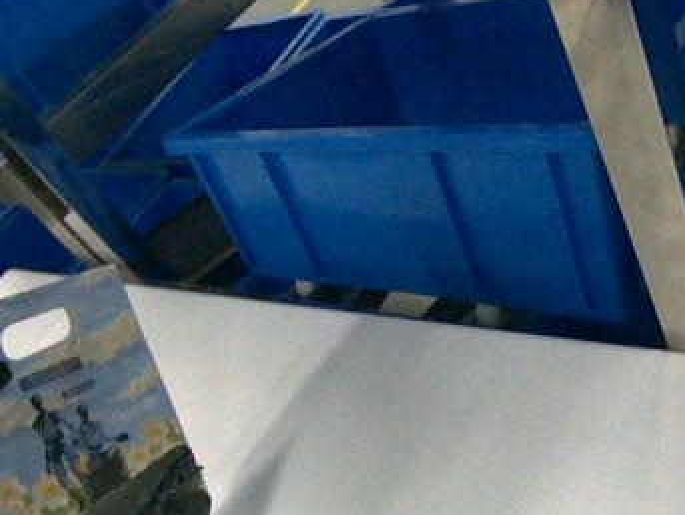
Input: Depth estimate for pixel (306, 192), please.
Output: about 72.6 cm
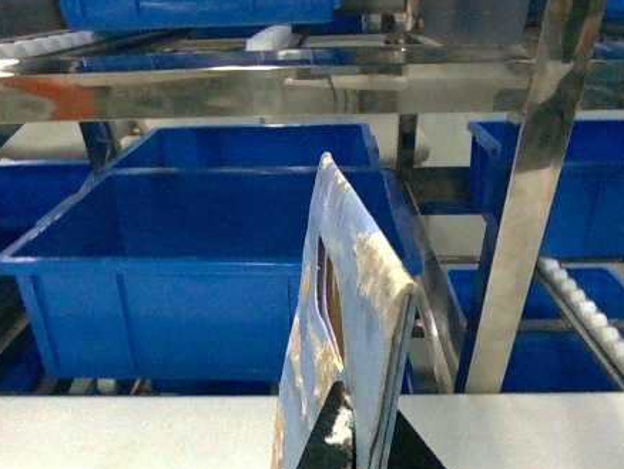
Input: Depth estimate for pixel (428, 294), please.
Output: about 85.7 cm
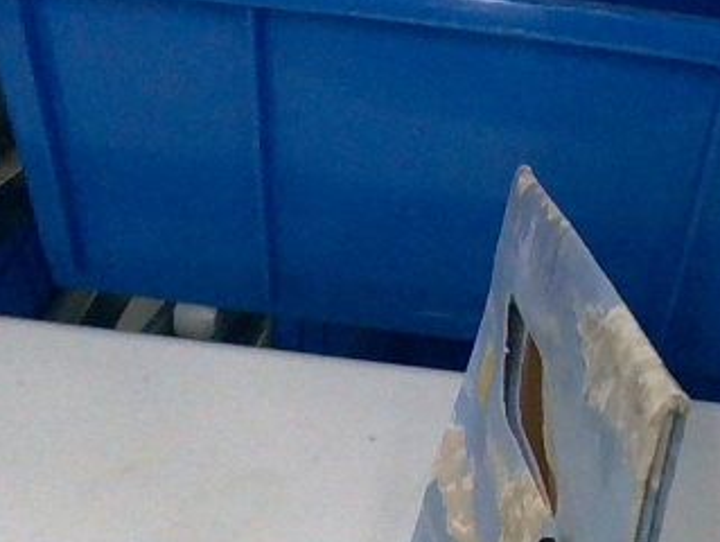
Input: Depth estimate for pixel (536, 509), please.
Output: about 11.5 cm
